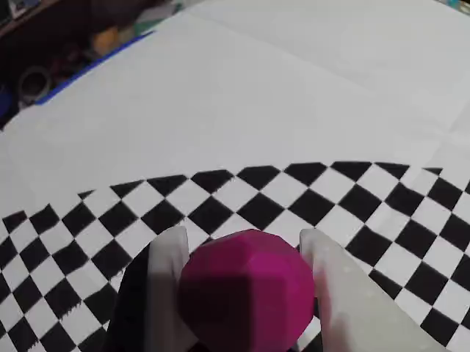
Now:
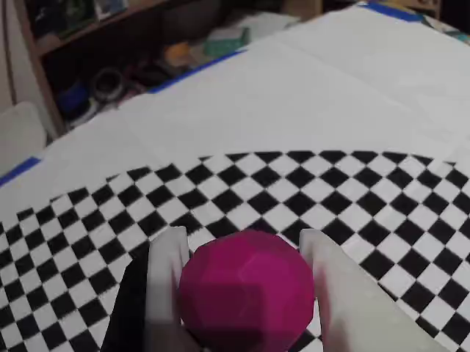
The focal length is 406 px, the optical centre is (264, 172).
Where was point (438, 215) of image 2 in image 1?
[422, 259]
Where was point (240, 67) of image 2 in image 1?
[142, 56]
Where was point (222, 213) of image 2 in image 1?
[106, 280]
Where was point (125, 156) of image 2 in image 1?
[3, 196]
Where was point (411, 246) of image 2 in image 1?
hidden
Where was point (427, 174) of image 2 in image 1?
[402, 192]
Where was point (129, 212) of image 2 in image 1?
[6, 277]
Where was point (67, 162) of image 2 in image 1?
out of view
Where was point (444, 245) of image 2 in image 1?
[433, 307]
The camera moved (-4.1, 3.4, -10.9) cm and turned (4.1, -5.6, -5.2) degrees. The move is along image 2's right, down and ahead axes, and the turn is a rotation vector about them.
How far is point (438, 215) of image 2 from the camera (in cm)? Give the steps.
Same point in image 1: (422, 259)
Lens distortion: too large to triangulate
Estimated depth ≈ 29.4 cm
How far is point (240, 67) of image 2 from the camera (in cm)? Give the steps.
Same point in image 1: (142, 56)
Lens distortion: too large to triangulate
Estimated depth ≈ 46.8 cm
